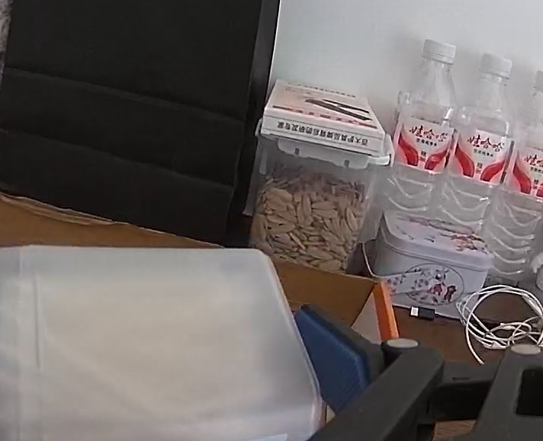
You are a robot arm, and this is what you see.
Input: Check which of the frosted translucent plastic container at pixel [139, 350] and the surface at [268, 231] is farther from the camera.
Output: The surface at [268, 231].
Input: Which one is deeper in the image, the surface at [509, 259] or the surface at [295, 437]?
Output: The surface at [509, 259].
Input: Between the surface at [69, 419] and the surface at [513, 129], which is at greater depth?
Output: The surface at [513, 129].
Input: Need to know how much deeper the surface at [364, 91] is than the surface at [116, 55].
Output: 8.3 centimetres.
